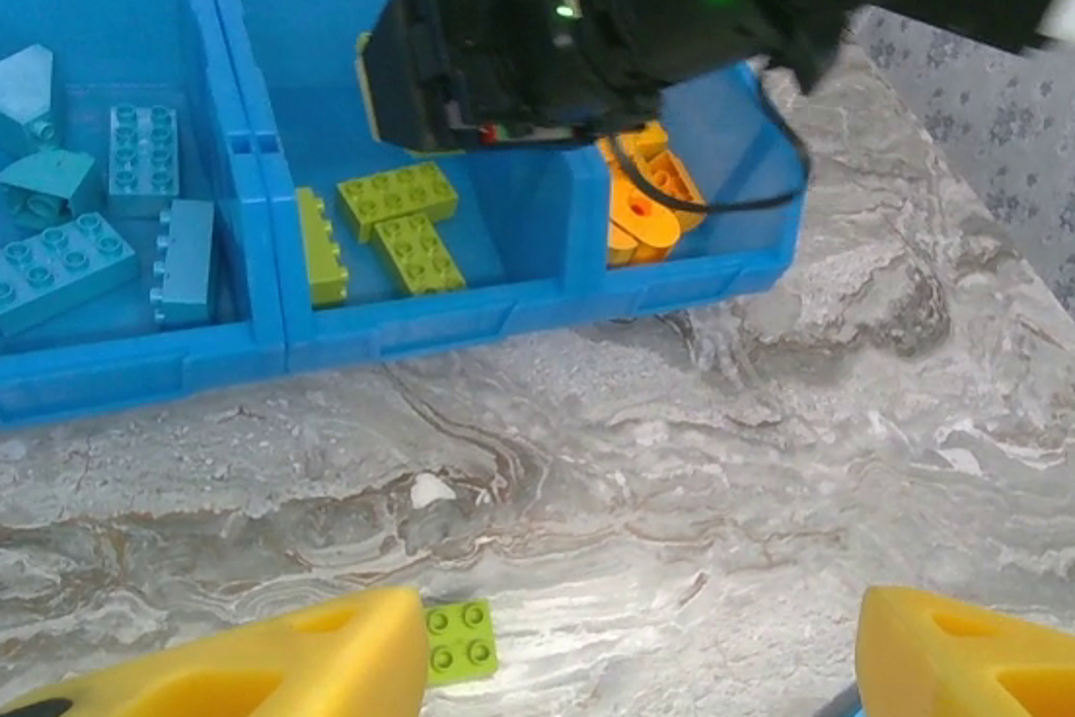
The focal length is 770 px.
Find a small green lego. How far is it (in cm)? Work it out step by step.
Pixel: (462, 641)
Edges: (452, 604), (465, 681)
Size in the image = √((465 − 452)² + (681 − 604)²) = 78 px
Physical size ≈ 3.3 cm
Depth = focal length × physical size / size in the image = 770 × 3.3 / 78 = 32.6 cm
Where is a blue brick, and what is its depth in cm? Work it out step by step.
Pixel: (61, 267)
Edges: (41, 234), (73, 307)
Size in the image = √((73 − 41)² + (307 − 234)²) = 80 px
Physical size ≈ 3.6 cm
Depth = focal length × physical size / size in the image = 770 × 3.6 / 80 = 34.6 cm
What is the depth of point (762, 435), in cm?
48.0
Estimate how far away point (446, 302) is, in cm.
38.3
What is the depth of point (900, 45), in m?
0.859
